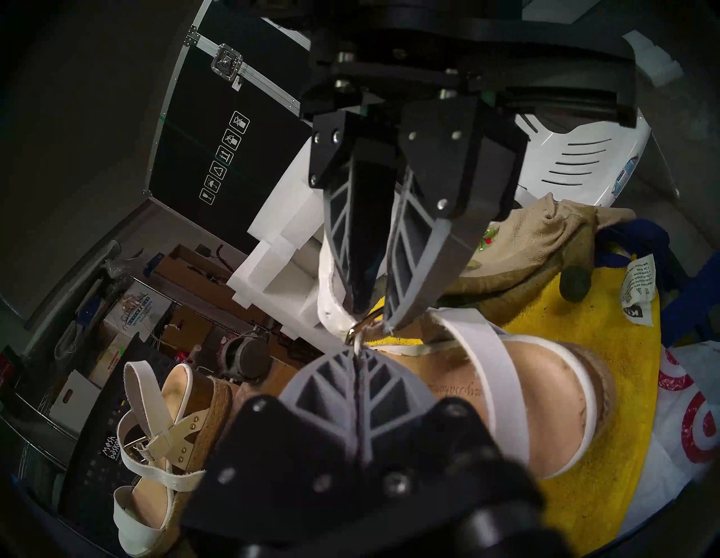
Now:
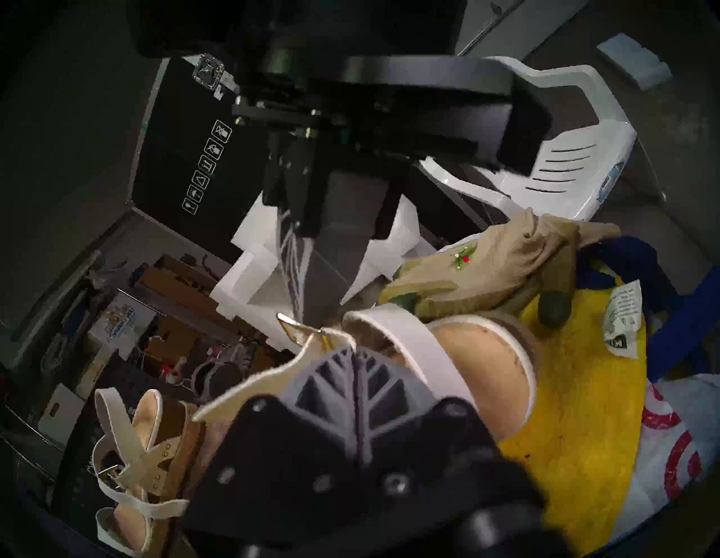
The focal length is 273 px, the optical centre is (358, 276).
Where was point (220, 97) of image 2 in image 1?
[238, 88]
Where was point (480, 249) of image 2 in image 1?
[503, 231]
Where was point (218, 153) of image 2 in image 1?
[236, 144]
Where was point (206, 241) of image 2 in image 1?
[222, 232]
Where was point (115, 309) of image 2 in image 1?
[131, 297]
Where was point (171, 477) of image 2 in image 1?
[197, 450]
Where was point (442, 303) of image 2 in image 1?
[467, 279]
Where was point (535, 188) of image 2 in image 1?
[552, 180]
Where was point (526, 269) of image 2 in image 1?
[547, 248]
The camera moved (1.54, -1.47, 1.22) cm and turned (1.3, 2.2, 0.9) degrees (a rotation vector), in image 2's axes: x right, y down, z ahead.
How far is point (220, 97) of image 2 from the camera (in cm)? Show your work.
Same point in image 1: (238, 88)
Lens distortion: too large to triangulate
Estimated depth: about 88.6 cm
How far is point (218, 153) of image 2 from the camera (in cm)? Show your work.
Same point in image 1: (236, 144)
Lens distortion: too large to triangulate
Estimated depth: about 102.9 cm
